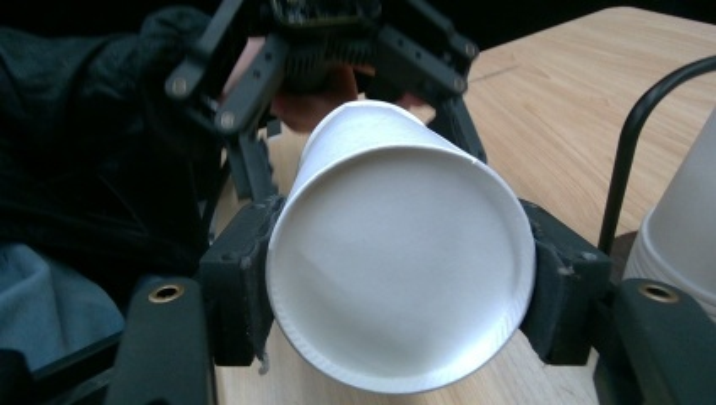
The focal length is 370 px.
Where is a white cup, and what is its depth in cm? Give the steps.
Position in the image: (401, 259)
Edge pixels: (291, 191), (507, 339)
Apparent size = √((507 - 291)² + (339 - 191)²) = 262 px
Actual size ≈ 5.6 cm
Distance = focal length · actual size / apparent size = 370 · 5.6 / 262 = 7.9 cm
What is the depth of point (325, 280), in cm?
7.9
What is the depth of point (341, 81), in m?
0.20
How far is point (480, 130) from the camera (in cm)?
37.5
